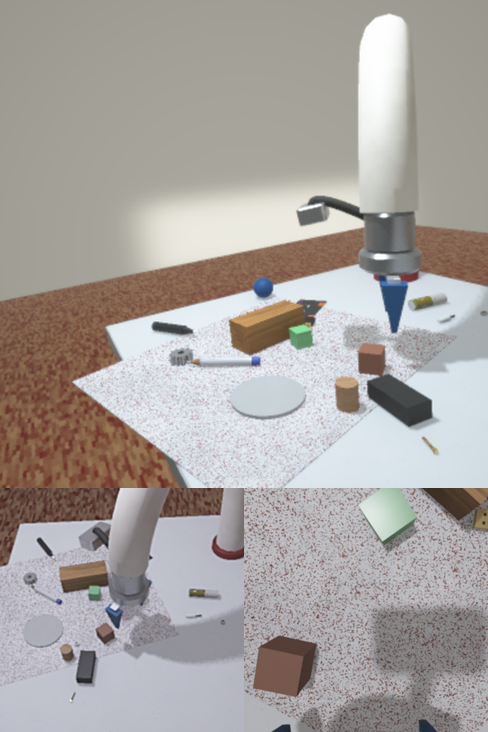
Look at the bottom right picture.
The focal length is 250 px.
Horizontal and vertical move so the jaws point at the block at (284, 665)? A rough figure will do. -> Left: 5 cm; up: 3 cm
